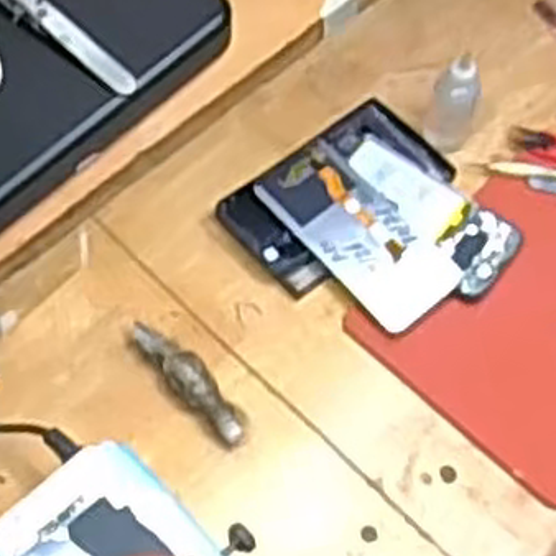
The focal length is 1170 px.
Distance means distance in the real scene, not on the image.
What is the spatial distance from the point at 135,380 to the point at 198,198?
0.155 m

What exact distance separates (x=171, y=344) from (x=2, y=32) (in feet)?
1.375

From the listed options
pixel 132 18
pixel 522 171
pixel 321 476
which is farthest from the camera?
pixel 522 171

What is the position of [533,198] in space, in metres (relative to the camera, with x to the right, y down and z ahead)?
(0.196, -0.062, 0.922)

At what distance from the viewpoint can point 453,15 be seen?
1005 millimetres

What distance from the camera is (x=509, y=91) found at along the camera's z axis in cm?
97.1

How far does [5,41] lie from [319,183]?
1.537ft

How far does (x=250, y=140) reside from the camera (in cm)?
93.3

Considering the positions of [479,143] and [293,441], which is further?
[479,143]

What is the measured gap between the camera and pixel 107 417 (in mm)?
822

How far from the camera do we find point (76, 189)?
452 millimetres

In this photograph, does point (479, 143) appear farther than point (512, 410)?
Yes

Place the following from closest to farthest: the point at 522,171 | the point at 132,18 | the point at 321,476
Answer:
the point at 132,18 < the point at 321,476 < the point at 522,171

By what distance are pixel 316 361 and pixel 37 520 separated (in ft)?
0.907

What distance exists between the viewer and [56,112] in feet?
1.449

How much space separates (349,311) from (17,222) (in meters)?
0.461

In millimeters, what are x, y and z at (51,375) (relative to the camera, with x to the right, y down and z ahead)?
(-163, 70, 833)

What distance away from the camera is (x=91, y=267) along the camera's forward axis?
0.880 meters

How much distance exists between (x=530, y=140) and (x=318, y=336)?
243 millimetres

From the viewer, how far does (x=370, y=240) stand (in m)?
0.882

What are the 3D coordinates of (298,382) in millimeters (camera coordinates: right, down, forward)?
(14, 75, 855)

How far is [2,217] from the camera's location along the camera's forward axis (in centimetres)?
43.4

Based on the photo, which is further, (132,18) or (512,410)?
(512,410)
